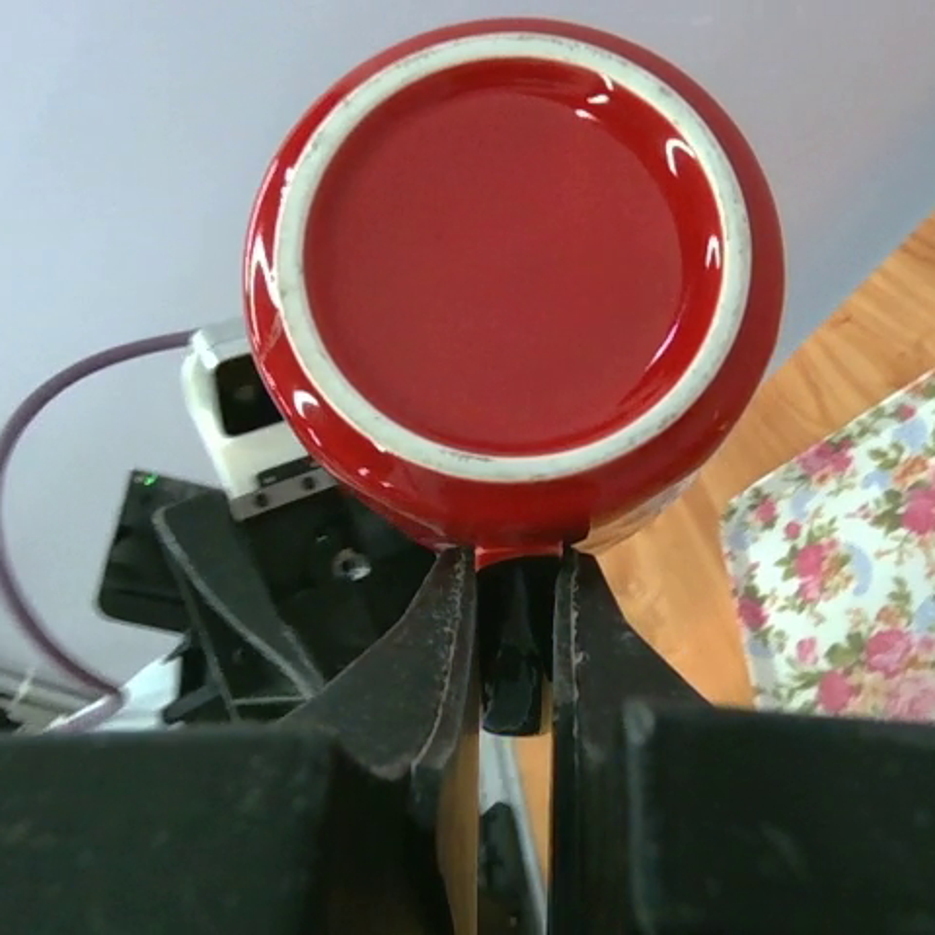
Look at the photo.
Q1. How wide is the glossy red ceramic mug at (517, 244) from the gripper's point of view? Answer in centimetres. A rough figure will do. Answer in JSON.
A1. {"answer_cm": 8}

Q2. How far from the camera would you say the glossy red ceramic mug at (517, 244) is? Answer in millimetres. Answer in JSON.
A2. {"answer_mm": 121}

